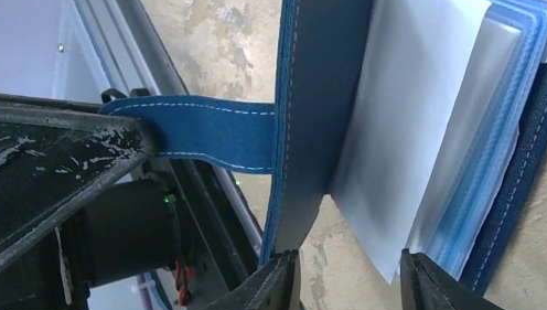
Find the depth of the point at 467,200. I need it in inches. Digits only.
5.8

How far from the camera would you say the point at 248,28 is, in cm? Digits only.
26.0

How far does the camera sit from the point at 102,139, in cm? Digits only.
15.6

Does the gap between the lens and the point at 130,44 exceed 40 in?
No.

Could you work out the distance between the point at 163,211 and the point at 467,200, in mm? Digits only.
227

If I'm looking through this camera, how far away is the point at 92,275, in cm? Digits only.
30.6

